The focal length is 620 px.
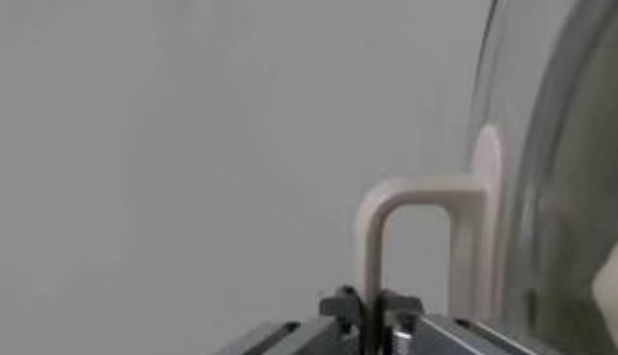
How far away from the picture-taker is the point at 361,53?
20.26 inches

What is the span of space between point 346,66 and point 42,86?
0.259 metres

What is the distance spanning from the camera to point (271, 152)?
0.524 m

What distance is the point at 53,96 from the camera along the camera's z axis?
529mm

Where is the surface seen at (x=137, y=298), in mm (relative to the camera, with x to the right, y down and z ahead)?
(-148, 104, 540)

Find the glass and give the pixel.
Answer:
(555, 34)

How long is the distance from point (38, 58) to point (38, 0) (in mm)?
48

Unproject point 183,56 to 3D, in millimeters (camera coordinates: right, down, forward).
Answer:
(-105, -101, 519)

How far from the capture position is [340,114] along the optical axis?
0.520 m

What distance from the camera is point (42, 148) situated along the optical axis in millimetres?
534

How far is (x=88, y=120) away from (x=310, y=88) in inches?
7.51

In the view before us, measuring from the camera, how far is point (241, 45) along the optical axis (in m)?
0.517

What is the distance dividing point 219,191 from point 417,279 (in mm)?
185

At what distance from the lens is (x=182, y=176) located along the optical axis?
528 millimetres

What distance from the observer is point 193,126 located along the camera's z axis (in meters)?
0.524
